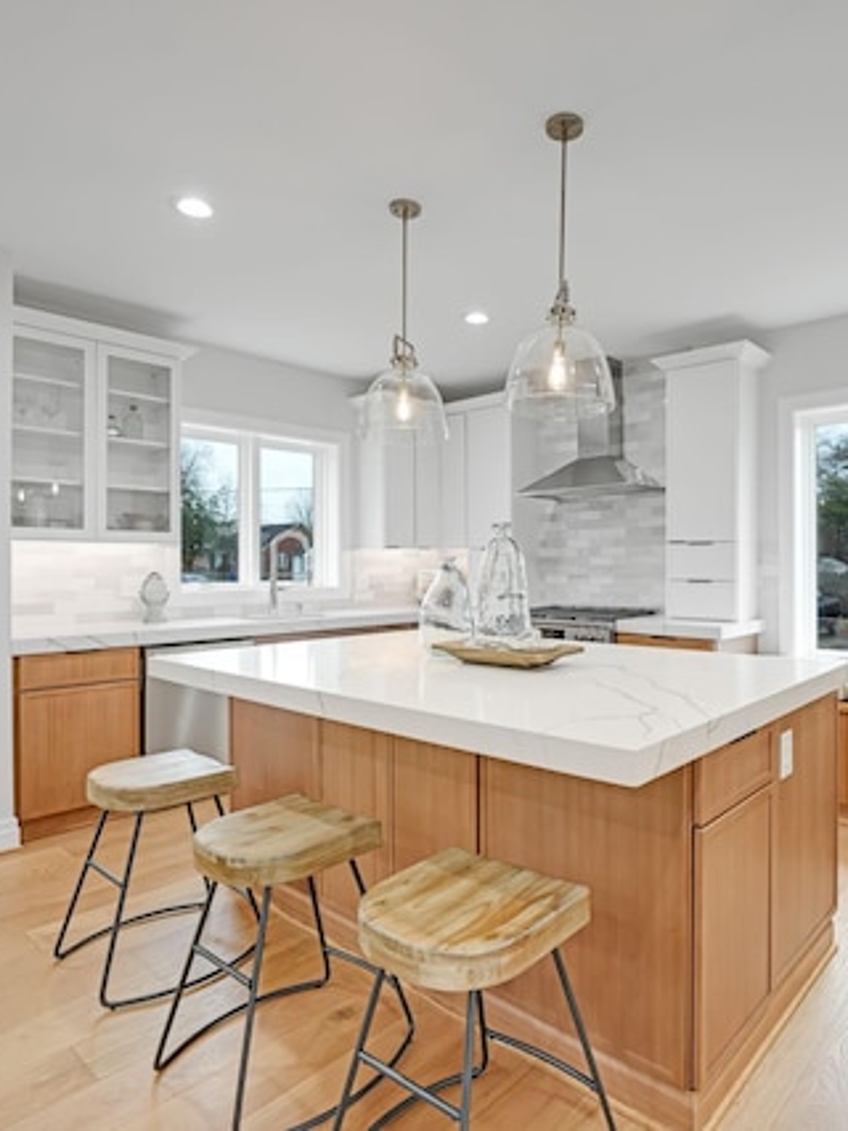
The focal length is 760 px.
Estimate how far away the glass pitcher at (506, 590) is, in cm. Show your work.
Edges: (498, 523), (520, 643)
True size: about 37.6 cm
Apparent size = sqrt((520 - 498)^2 + (643 - 523)^2) = 122 px
Depth = focal length * true size / apparent size = 760 * 37.6 / 122 = 234.2 cm
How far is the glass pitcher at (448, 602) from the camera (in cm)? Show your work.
Edges: (443, 558), (447, 640)
True size: about 26.9 cm
Apparent size = sqrt((447 - 443)^2 + (640 - 558)^2) = 82 px
Depth = focal length * true size / apparent size = 760 * 26.9 / 82 = 249.3 cm
